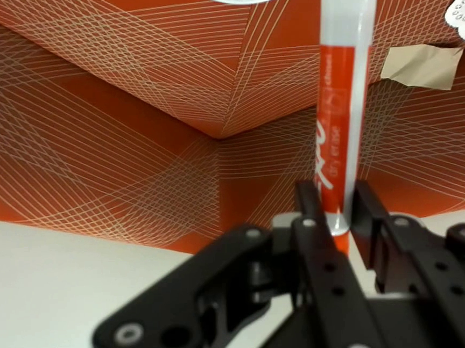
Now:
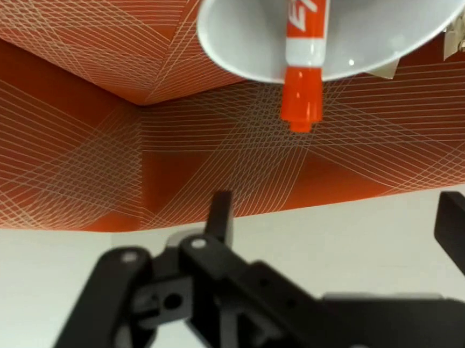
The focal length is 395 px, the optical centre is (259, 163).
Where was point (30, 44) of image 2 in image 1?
[127, 84]
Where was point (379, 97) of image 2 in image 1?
[439, 108]
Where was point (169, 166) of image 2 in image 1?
[242, 191]
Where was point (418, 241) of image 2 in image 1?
out of view
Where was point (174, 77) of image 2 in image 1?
[243, 107]
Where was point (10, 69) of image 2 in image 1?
[111, 104]
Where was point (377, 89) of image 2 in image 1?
[436, 101]
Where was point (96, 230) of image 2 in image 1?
[177, 249]
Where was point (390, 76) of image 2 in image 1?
[448, 87]
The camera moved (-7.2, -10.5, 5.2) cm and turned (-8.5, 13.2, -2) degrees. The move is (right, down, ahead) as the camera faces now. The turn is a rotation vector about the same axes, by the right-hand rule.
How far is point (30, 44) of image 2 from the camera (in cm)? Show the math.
In image 1: (127, 84)
Lens distortion: small
With the camera's turn undone = (127, 84) rotated by (8.5, -13.2, 2) degrees = (10, 0)
Parallax in y = 0 − 44 = -44 px
Pixels from centre = 0 − 163 = -163 px
Depth = (focal length × move down − pixels from centre × move ahead) ÷ parallax = (395 × (-10.5) − (-163) × 5.2) ÷ (-44) = (-4147.5 − (-847.6)) ÷ (-44) = -3299.9 ÷ (-44) = 75.0 cm
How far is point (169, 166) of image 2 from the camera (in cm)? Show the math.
In image 1: (242, 191)
Lens distortion: small
With the camera's turn undone = (242, 191) rotated by (8.5, -13.2, 2) degrees = (148, 130)
Parallax in y = 130 − 166 = -36 px
Pixels from centre = 130 − 163 = -33 px
Depth = (focal length × move down − pixels from centre × move ahead) ÷ parallax = (395 × (-10.5) − (-33) × 5.2) ÷ (-36) = (-4147.5 − (-171.6)) ÷ (-36) = -3975.9 ÷ (-36) = 110.4 cm
